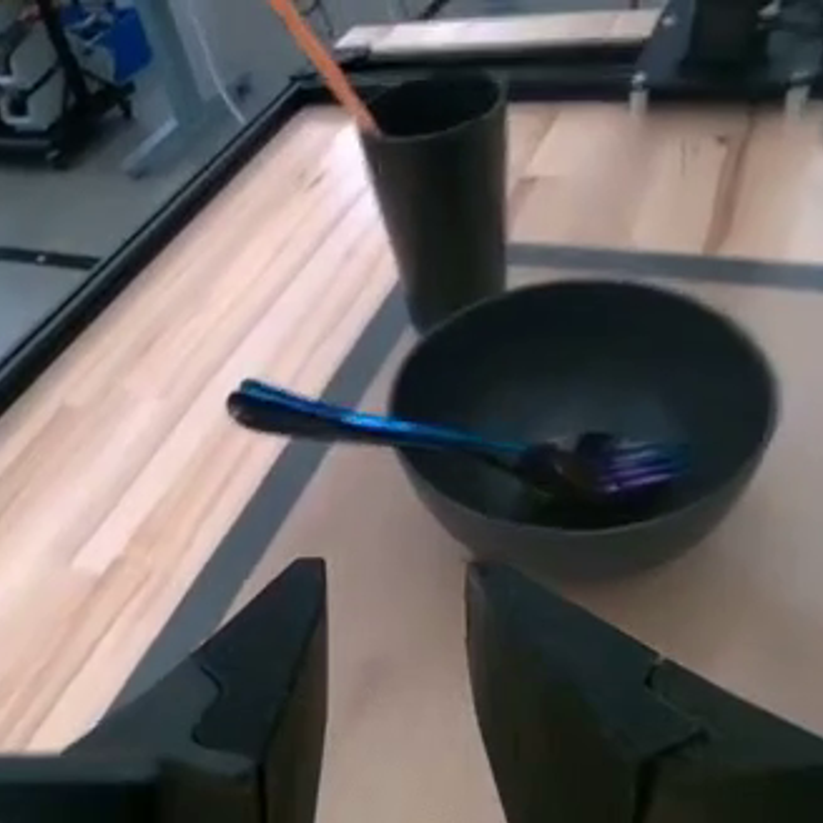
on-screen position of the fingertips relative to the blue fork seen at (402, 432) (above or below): below
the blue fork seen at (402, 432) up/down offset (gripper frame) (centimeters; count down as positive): 4.5
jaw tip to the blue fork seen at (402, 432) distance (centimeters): 21.6
